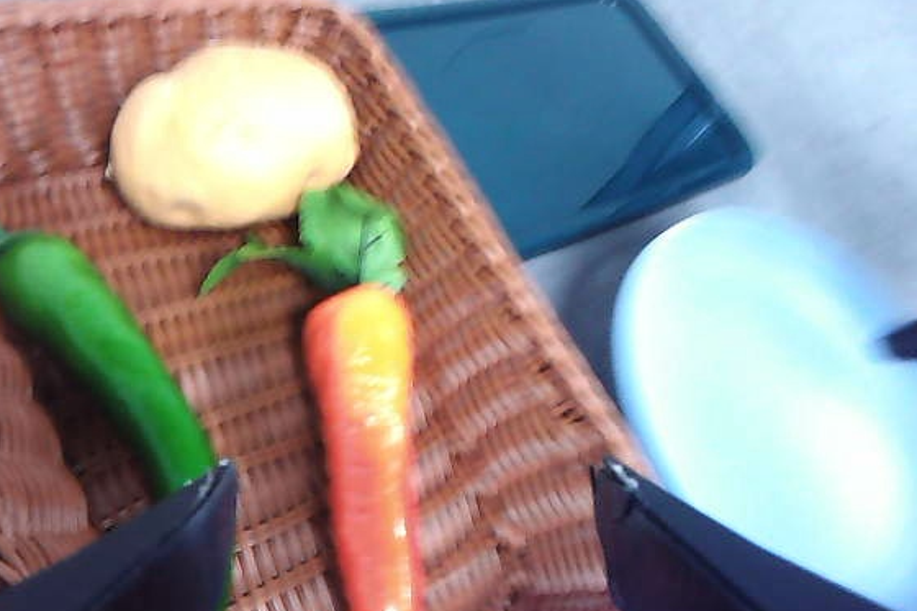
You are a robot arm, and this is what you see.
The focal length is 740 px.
Report the horizontal and vertical correction that brings the gripper in line with the yellow-brown potato.

Left: 2.6 inches / up: 1.8 inches.

In the image from the wrist camera, what shift lines the gripper up on the black tray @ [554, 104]?

Right: 3.1 inches / up: 1.8 inches.

Do I correct left or right to get aligned with the brown wicker basket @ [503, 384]?

Right.

tool tip to the carrot, distance please

5.3 inches.

If the gripper moves 2 inches in the direction it points, is it still short of the green pepper, or not? Return a boolean.

True

How far is the green pepper displaced sideways from the gripper fingers?

Left: 4.1 inches.

